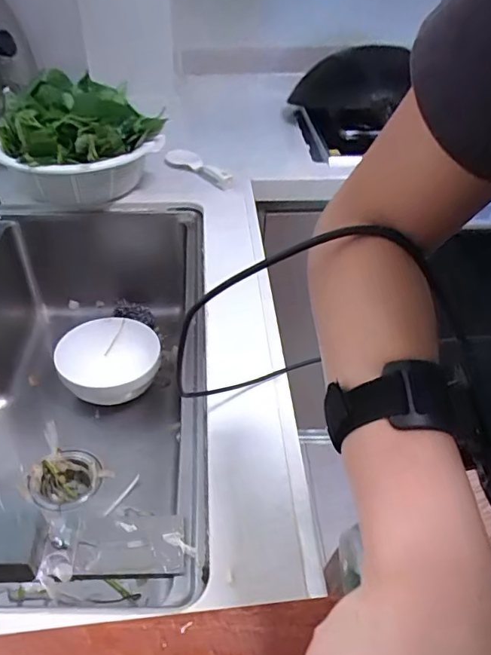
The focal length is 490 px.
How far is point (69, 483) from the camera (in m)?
0.74
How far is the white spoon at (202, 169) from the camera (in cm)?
98.1
